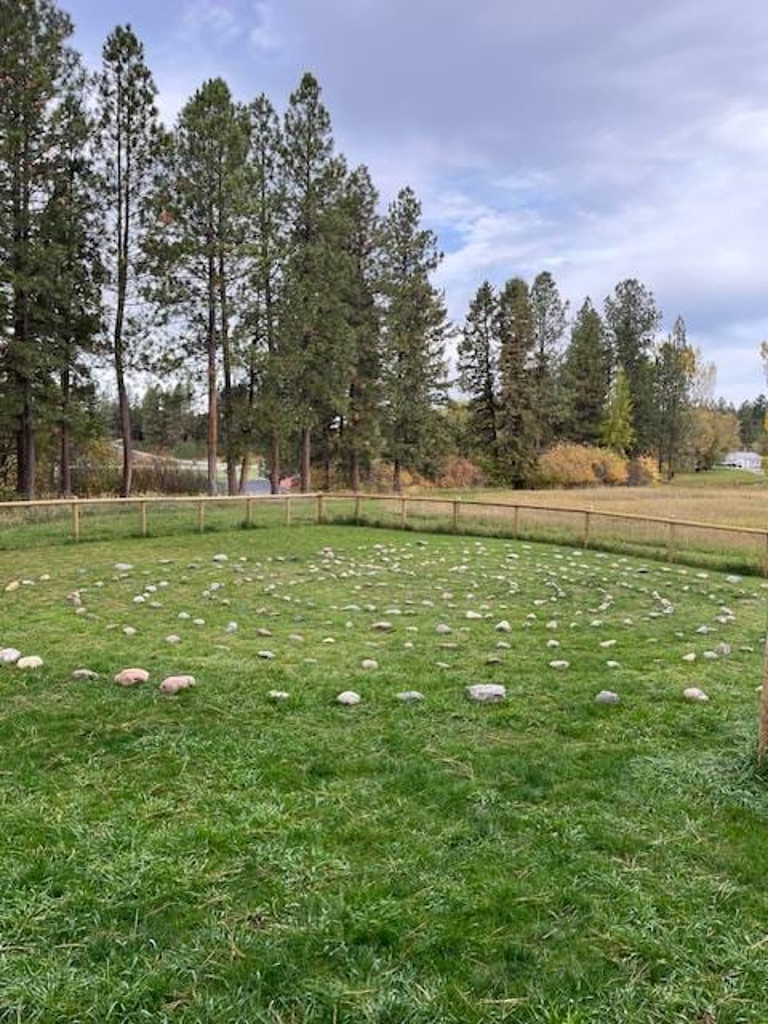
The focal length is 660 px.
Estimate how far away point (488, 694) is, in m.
4.21
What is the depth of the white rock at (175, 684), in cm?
417.6
